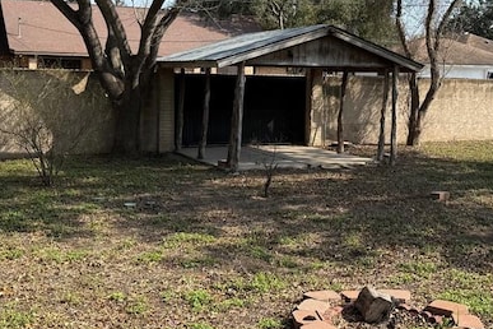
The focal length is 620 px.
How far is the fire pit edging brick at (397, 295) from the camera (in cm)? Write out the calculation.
Edges: (378, 290), (411, 295)
Real span ≈ 23.6 cm
Apparent span = √((411 - 378)² + (295 - 290)²) = 33 px
Distance from the camera = focal length · real span / apparent span = 620 · 23.6 / 33 = 443.4 cm
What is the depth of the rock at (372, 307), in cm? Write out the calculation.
Edges: (356, 297), (392, 313)
Real span ≈ 25.2 cm
Apparent span = √((392 - 356)² + (313 - 297)²) = 39 px
Distance from the camera = focal length · real span / apparent span = 620 · 25.2 / 39 = 400.6 cm
